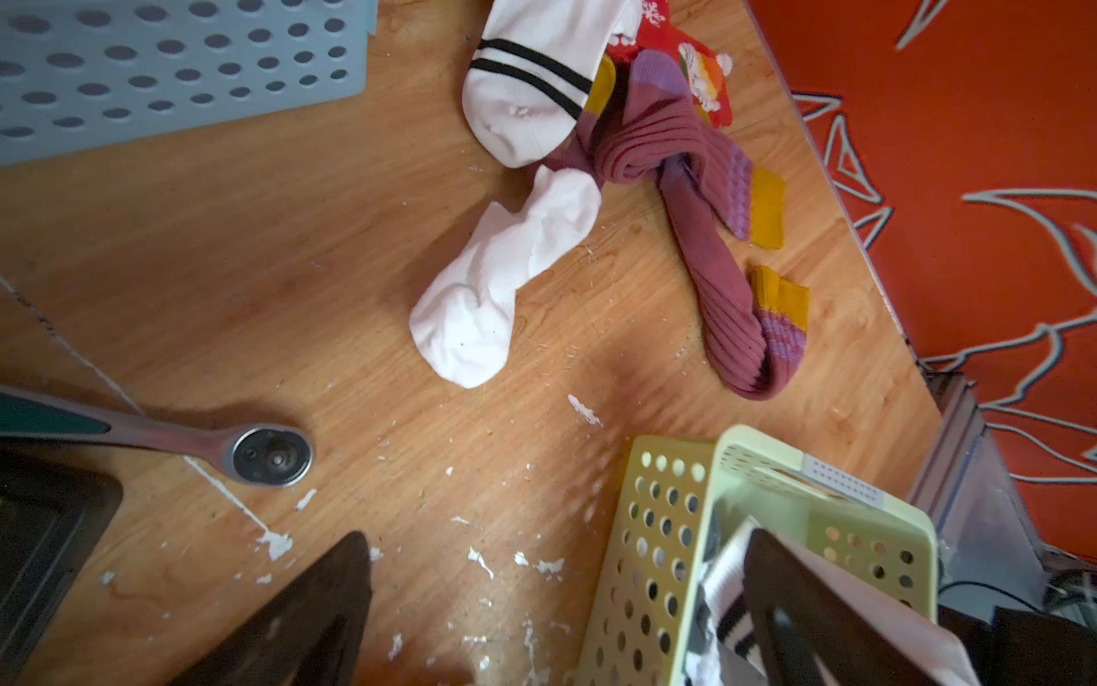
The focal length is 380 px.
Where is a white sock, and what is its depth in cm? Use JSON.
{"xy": [463, 315], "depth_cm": 20.5}
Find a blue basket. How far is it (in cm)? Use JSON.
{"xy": [112, 72], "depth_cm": 14.1}
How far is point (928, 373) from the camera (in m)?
0.521
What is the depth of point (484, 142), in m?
0.237
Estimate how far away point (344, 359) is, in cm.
20.2
